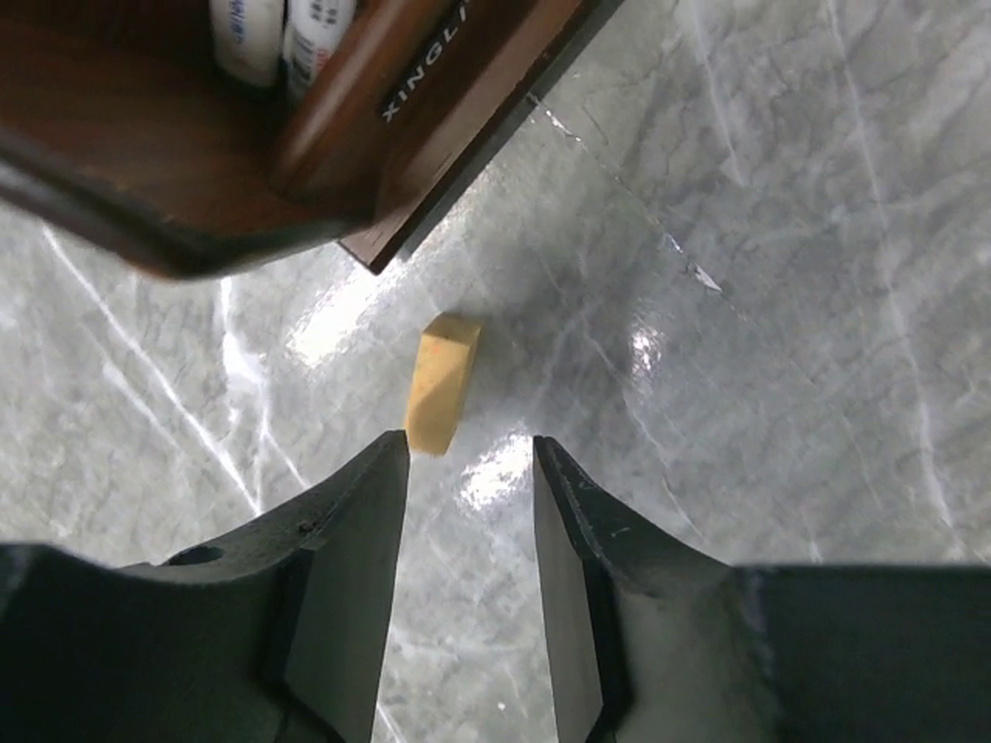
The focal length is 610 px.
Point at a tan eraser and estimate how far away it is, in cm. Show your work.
Pixel: (442, 383)
Edges: (422, 452), (455, 313)
Size in the image = sqrt((455 - 422)^2 + (452 - 313)^2) = 143 px
Physical size ≈ 3.9 cm
Distance = focal length * physical size / size in the image = 610 * 3.9 / 143 = 16.6 cm
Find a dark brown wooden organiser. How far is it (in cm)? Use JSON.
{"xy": [234, 155], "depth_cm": 10.2}
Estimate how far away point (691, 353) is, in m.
0.17
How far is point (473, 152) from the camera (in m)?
0.14
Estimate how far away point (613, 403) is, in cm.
17.3
